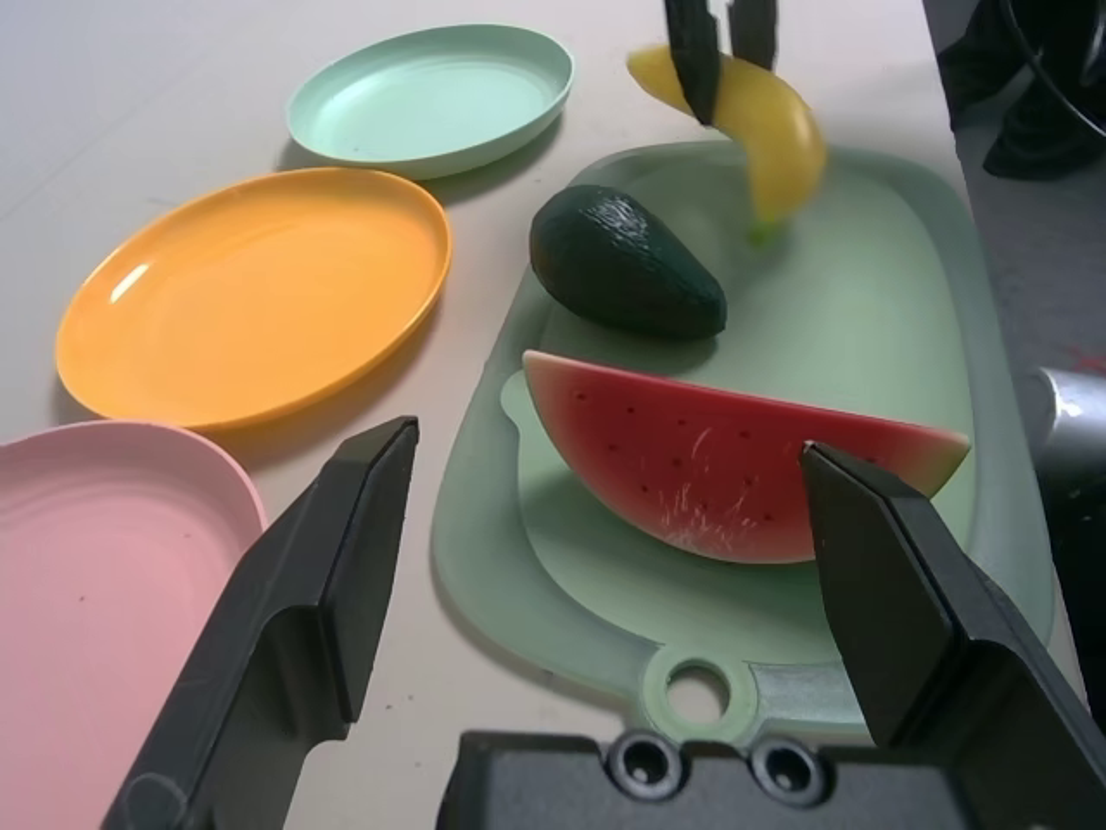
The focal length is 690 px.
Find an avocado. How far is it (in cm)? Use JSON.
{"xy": [609, 260], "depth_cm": 29.0}
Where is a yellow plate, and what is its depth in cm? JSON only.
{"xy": [244, 306], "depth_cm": 36.8}
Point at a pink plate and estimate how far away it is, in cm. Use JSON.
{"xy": [132, 519], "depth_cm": 27.9}
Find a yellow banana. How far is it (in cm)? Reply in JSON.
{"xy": [762, 113], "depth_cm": 31.7}
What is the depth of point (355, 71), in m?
0.51
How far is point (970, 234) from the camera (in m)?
0.34
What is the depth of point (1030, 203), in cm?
142.4
